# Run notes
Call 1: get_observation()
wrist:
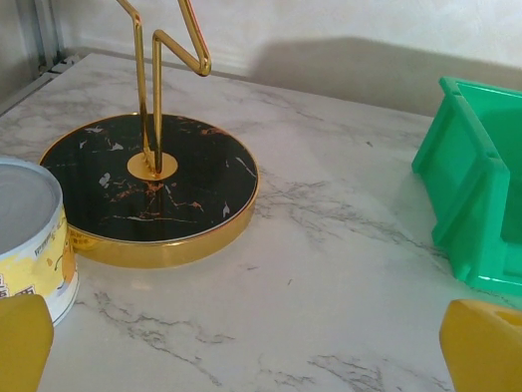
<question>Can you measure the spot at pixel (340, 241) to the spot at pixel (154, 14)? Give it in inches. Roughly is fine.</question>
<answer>14 inches</answer>
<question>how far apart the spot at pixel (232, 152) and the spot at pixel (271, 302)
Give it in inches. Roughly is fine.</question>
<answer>5 inches</answer>
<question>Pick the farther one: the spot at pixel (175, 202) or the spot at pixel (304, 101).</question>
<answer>the spot at pixel (304, 101)</answer>
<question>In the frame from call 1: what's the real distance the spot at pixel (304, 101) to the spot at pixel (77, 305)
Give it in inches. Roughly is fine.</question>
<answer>13 inches</answer>
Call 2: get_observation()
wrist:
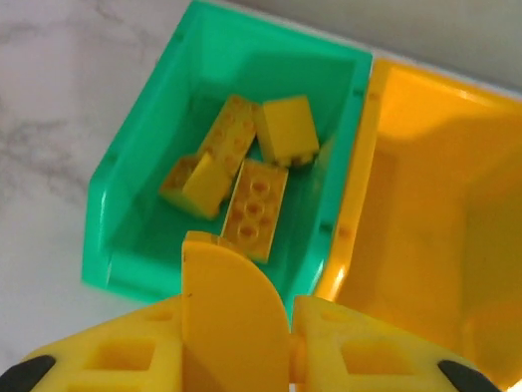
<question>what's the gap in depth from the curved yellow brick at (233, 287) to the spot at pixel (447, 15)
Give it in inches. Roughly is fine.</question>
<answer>11 inches</answer>
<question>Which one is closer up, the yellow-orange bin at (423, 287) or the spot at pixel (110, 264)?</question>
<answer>the spot at pixel (110, 264)</answer>
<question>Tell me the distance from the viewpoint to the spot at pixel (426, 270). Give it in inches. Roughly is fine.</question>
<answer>11 inches</answer>
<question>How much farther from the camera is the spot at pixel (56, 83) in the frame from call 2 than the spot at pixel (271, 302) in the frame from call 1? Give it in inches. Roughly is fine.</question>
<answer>3 inches</answer>
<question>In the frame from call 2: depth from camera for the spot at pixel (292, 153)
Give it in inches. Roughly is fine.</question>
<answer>10 inches</answer>
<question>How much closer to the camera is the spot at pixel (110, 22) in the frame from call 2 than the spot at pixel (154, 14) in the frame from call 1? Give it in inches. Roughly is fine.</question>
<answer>5 inches</answer>
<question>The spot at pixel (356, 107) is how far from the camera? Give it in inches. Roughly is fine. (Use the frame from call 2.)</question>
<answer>9 inches</answer>
